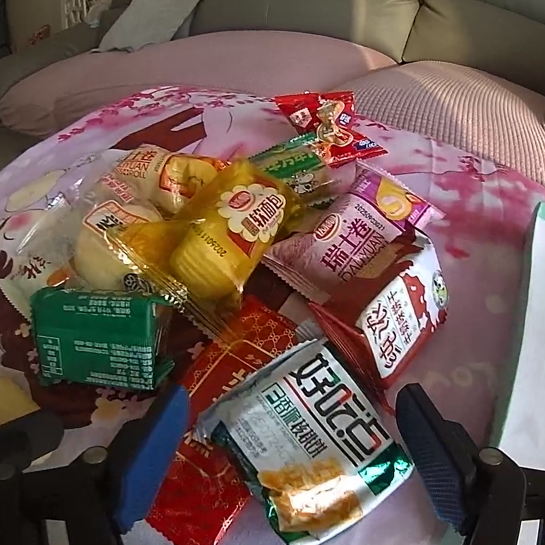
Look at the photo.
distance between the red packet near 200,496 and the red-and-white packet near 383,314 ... 10.1 centimetres.
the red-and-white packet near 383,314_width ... 4.5 centimetres.
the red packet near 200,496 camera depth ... 11.4 centimetres.
